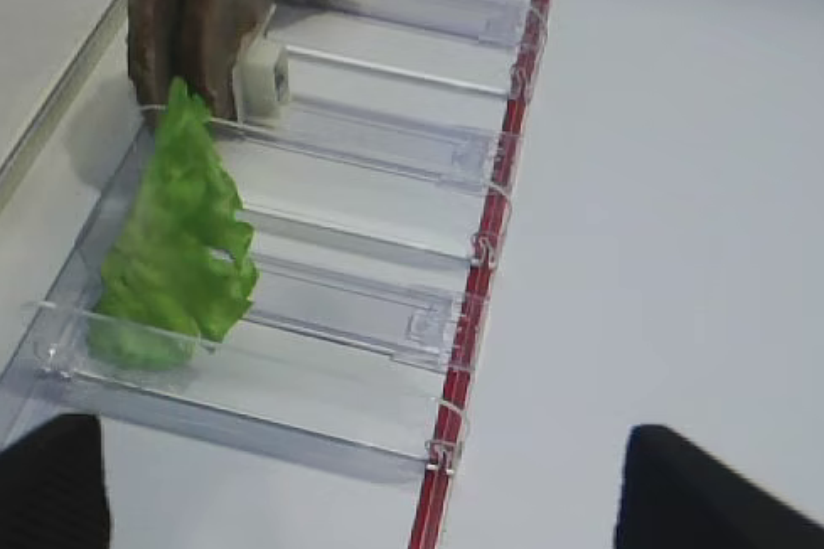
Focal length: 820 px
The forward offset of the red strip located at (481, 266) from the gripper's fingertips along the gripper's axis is 26 centimetres.
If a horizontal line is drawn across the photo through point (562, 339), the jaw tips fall below it.
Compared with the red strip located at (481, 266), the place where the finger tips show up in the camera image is lower.
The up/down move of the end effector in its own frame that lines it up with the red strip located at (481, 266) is 6 centimetres down.
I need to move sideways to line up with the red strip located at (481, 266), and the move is 5 centimetres right.
